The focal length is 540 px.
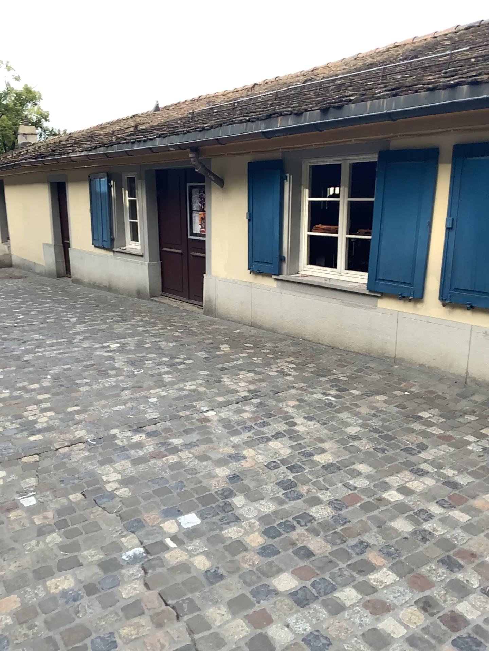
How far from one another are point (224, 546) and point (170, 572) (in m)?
0.28

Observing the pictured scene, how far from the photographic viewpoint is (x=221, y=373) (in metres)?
4.96

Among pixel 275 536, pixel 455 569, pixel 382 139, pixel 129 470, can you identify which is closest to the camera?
pixel 455 569

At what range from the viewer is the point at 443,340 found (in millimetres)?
4535

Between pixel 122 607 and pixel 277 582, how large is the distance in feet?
2.06

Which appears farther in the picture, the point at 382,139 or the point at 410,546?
the point at 382,139

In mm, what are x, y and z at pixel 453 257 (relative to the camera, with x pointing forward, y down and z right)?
(4363, -497, 1693)

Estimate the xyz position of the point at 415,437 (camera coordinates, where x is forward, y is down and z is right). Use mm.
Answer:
(3568, 787, 1132)

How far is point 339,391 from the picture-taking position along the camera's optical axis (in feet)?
14.5

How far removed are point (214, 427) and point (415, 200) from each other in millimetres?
2543

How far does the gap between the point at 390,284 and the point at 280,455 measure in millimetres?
2198

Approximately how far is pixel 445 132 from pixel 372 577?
322 centimetres

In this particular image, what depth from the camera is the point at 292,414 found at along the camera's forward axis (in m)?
3.96

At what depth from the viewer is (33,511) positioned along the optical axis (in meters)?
2.72

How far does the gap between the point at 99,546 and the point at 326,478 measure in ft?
4.21

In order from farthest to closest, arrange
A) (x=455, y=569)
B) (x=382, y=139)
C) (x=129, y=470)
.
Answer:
(x=382, y=139), (x=129, y=470), (x=455, y=569)

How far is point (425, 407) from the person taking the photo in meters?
4.07

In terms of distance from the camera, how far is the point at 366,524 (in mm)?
2641

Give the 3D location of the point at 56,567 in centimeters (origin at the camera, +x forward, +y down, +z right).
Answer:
(232, 107, -80)

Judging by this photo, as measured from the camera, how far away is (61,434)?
3.61 metres

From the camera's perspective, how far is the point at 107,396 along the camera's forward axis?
4340 millimetres

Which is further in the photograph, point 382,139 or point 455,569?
point 382,139

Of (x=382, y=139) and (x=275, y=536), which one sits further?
(x=382, y=139)
